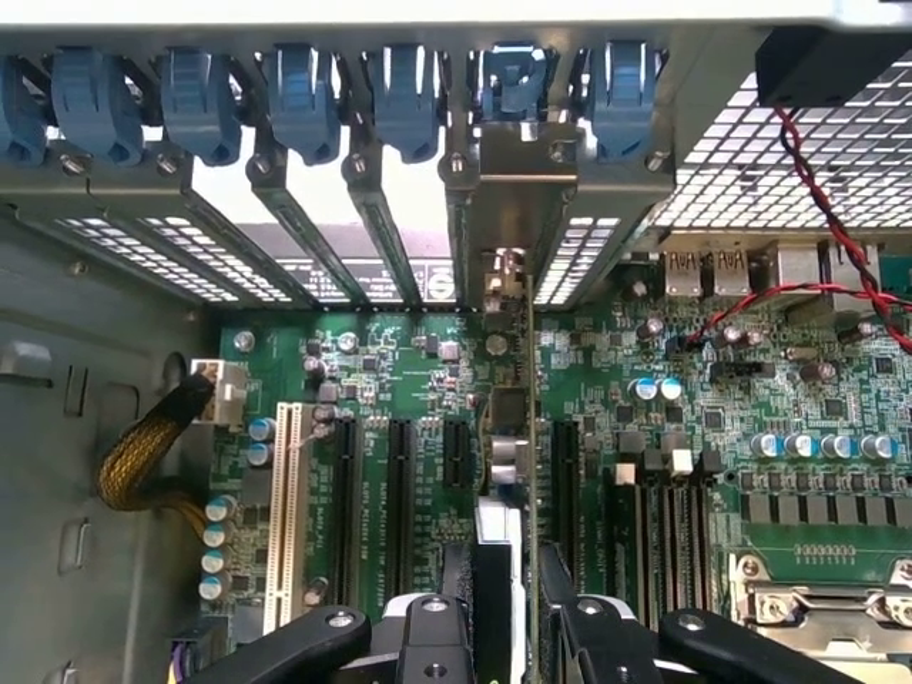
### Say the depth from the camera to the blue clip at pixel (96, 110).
0.105 m

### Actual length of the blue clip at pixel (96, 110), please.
0.020 m

